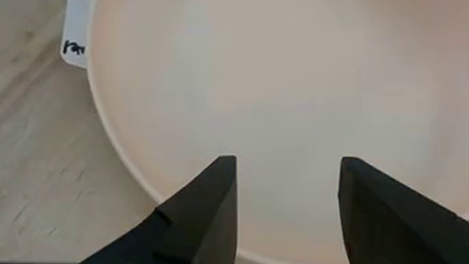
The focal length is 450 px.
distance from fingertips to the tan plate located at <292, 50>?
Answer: 12.7 centimetres
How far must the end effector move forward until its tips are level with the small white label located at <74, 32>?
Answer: 12.1 centimetres
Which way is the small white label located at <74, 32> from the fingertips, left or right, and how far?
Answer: 8.9 centimetres to the left
